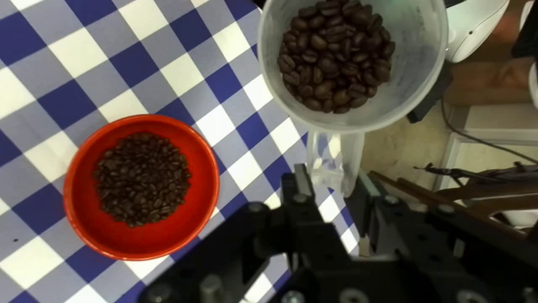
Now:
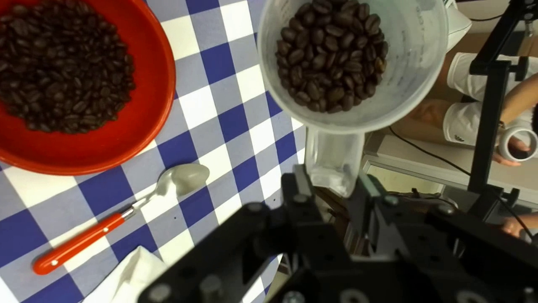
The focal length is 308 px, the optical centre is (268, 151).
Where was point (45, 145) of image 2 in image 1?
[142, 236]
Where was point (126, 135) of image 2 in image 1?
[193, 214]
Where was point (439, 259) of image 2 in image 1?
on the gripper
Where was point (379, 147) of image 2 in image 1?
[466, 121]
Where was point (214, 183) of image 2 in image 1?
hidden
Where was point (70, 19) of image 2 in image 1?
[139, 146]
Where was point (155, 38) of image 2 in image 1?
[195, 141]
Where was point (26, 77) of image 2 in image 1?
[121, 195]
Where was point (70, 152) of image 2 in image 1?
[159, 236]
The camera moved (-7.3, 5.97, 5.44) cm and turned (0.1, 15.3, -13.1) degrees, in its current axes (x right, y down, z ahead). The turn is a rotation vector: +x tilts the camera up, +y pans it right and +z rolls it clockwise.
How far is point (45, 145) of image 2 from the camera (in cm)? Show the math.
In image 1: (142, 236)
Lens distortion: small
With the camera's turn undone = (142, 236) rotated by (-0.1, -15.3, 13.1) degrees = (11, 205)
Shift in y = 205 - 145 = 60 px
Pixels from centre = 205 - 151 = 54 px
Depth = (focal length · move down - pixels from centre · move ahead) / shift = (308 · 5.97 - 54 · 5.44) / 60 = (1838.76 - 293.76) / 60 = 1545 / 60 = 25.8 cm
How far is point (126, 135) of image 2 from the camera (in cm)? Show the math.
In image 1: (193, 214)
Lens distortion: small
With the camera's turn undone = (193, 214) rotated by (-0.1, -15.3, 13.1) degrees = (83, 191)
Shift in y = 191 - 135 = 56 px
Pixels from centre = 191 - 151 = 40 px
Depth = (focal length · move down - pixels from centre · move ahead) / shift = (308 · 5.97 - 40 · 5.44) / 56 = (1838.76 - 217.6) / 56 = 1621.16 / 56 = 28.9 cm
